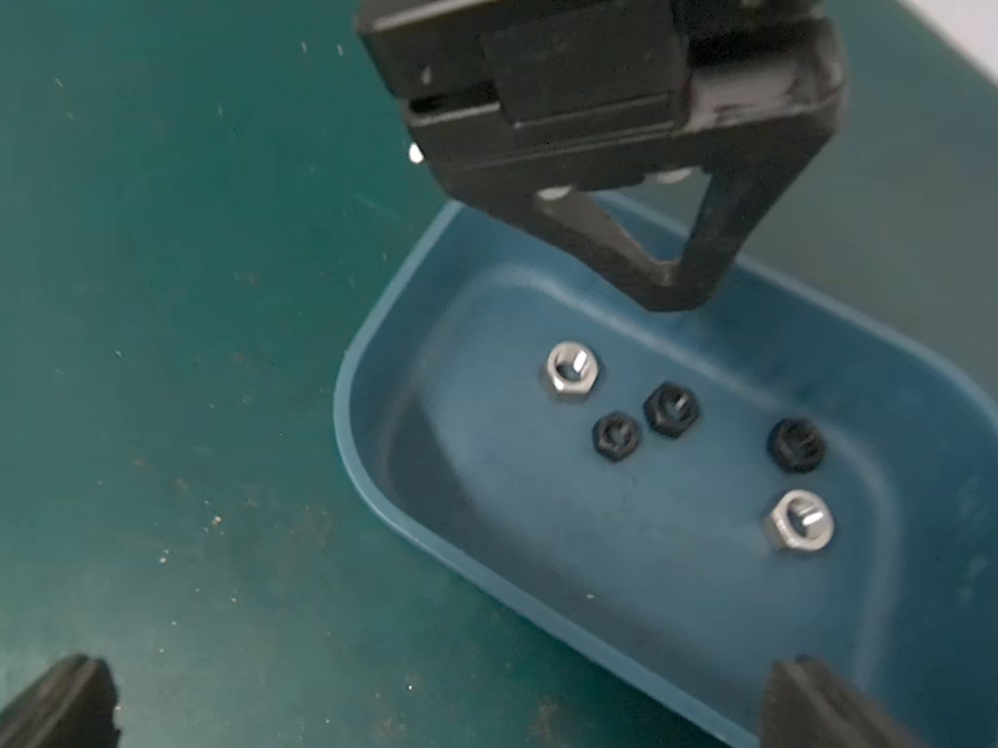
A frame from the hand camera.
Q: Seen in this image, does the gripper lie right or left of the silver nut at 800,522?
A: left
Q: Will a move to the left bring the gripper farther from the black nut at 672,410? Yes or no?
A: yes
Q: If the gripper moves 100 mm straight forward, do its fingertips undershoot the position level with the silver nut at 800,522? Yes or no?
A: yes
